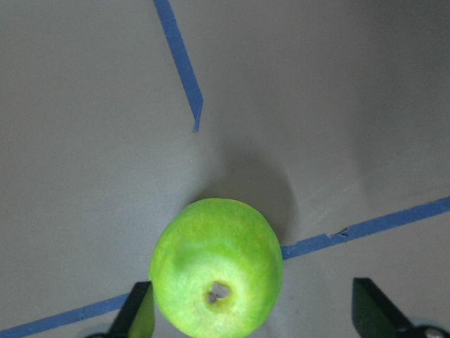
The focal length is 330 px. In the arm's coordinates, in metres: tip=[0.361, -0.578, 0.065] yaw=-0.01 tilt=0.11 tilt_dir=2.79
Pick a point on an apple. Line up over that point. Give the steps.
Apple: at (216, 267)
Where the gripper would land: (250, 283)
Offset right in the image ~ -0.016 m
Offset up in the image ~ 0.008 m
Image right, in the arm's axes = (cos(yaw), sin(yaw)) = (cos(-0.01), sin(-0.01)) = (1.000, -0.010)
Image up, in the arm's axes = (-sin(yaw), cos(yaw)) = (0.010, 1.000)
Move = offset right * image right + offset up * image up = -0.016 * (1.000, -0.010) + 0.008 * (0.010, 1.000) = (-0.016, 0.008) m
New position = tip + move = (0.361, -0.578) + (-0.016, 0.008) = (0.345, -0.570) m
Length of the move = sqrt((-0.016)**2 + 0.008**2) = 0.018 m
Lined up to begin with (within 0.02 m)? 0.018 < 0.02, so yes
